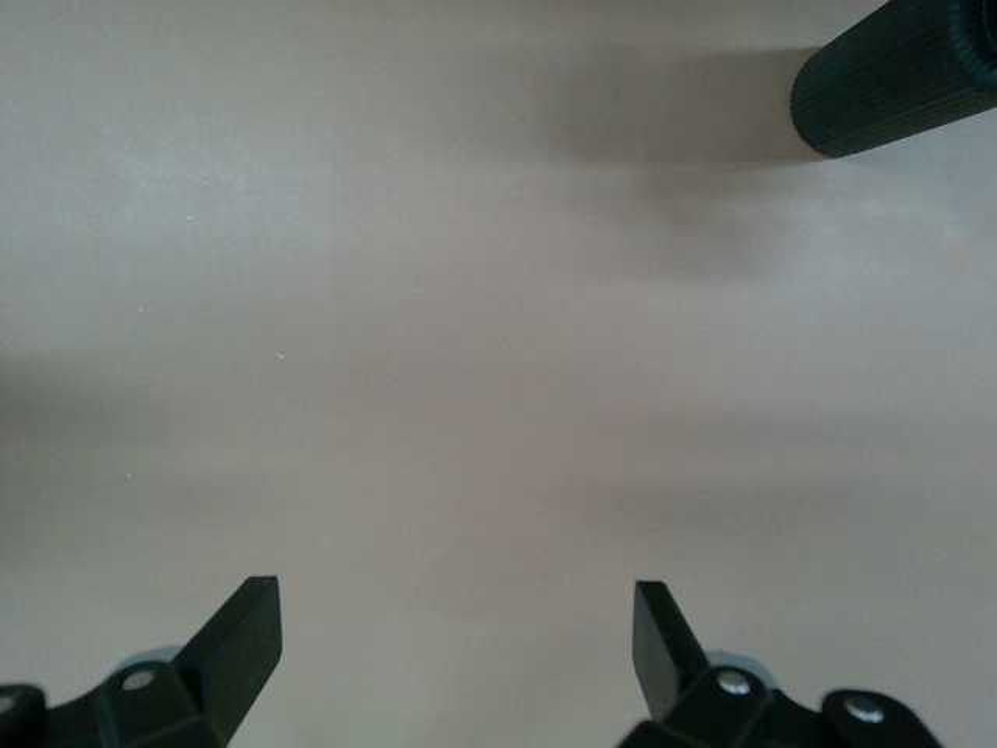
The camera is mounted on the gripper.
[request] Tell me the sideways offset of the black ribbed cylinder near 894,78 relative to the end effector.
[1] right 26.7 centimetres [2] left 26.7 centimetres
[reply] 1
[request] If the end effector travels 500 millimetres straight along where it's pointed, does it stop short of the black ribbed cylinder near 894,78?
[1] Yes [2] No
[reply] 2
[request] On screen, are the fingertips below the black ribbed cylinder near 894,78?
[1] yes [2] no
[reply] 1
